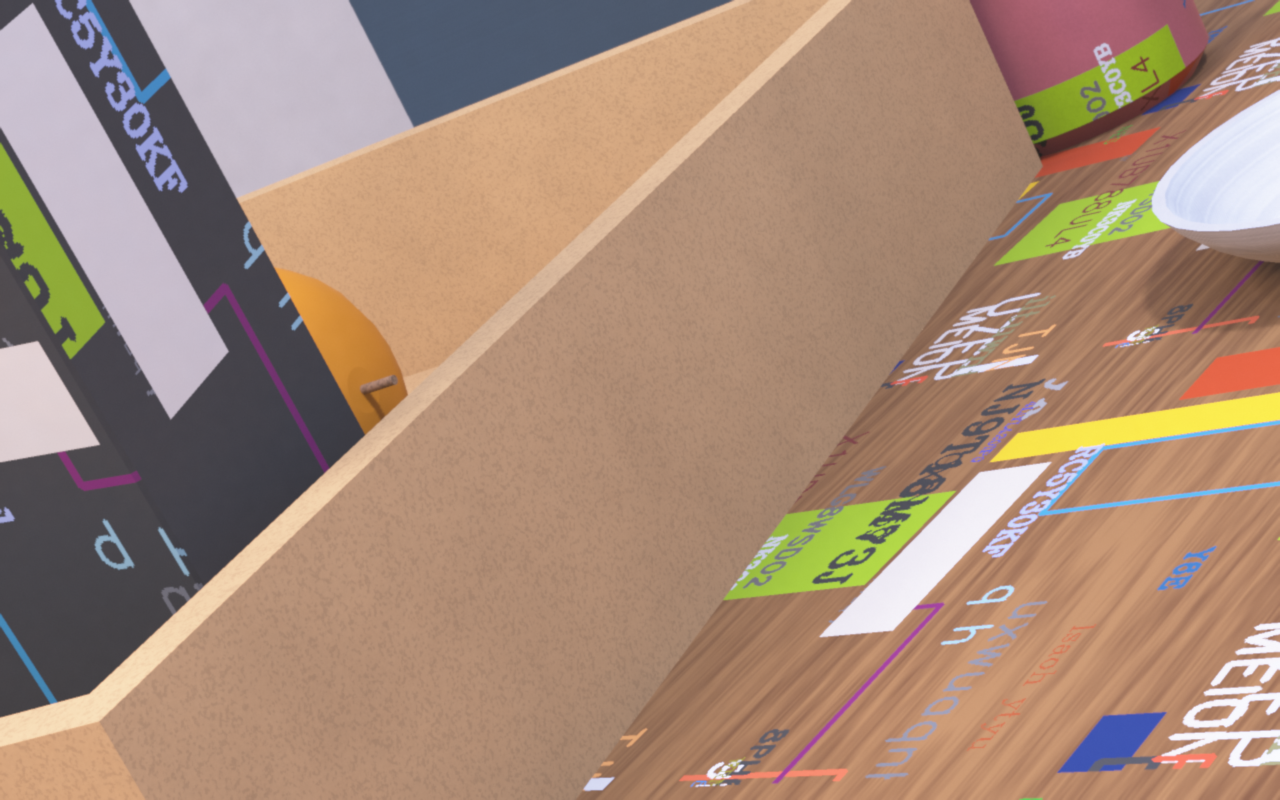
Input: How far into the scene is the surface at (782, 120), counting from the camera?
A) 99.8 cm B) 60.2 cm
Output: B
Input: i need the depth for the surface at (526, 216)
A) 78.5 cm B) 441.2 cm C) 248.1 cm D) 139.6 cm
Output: A
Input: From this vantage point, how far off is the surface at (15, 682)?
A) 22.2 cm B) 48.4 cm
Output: B
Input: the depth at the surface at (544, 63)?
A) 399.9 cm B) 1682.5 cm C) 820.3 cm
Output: A
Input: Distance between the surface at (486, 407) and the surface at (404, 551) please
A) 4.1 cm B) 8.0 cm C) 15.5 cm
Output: A
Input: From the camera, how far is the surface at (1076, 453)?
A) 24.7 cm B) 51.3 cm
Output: B
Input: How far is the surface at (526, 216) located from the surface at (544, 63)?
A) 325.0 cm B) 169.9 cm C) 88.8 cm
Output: A
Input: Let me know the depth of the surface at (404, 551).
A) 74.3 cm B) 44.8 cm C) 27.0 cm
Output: B
